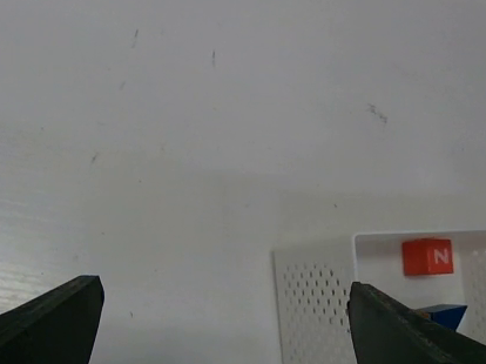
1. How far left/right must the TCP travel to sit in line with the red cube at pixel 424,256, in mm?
right: 167
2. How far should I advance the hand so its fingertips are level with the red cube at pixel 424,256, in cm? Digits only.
16.4
